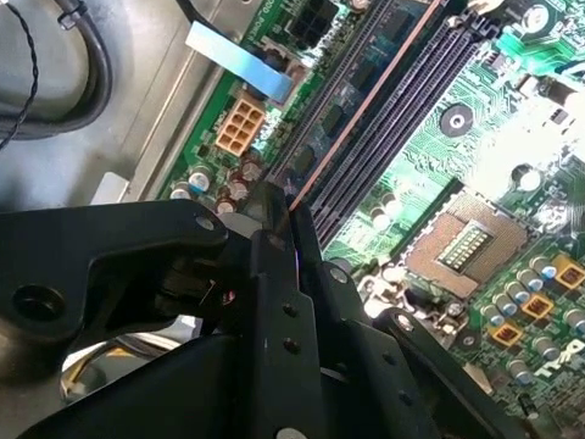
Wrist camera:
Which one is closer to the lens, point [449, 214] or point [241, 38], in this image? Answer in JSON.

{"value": "point [241, 38]"}

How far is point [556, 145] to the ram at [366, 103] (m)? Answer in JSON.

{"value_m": 0.08}

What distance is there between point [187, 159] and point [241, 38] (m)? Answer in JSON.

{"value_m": 0.05}

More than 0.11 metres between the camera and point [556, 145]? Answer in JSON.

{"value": true}

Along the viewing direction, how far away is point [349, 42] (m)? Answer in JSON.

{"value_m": 0.16}

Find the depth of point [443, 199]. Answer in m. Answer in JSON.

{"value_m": 0.19}

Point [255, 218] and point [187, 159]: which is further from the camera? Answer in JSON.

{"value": "point [187, 159]"}

